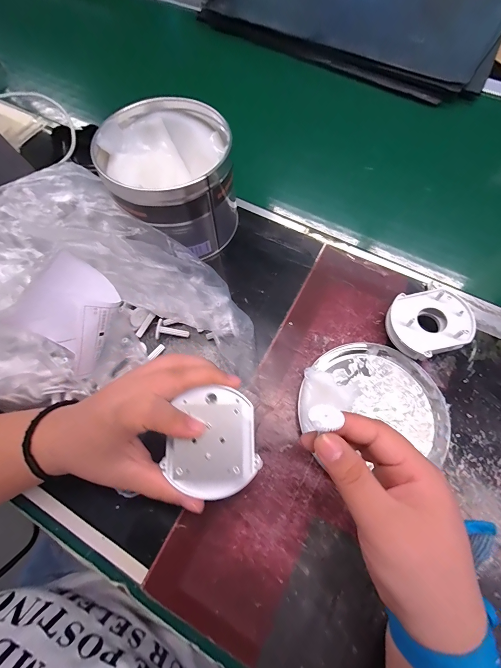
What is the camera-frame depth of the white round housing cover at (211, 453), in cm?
19.0
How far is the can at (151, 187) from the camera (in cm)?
31.5
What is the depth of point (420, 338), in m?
0.27
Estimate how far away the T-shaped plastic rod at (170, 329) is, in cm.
30.0
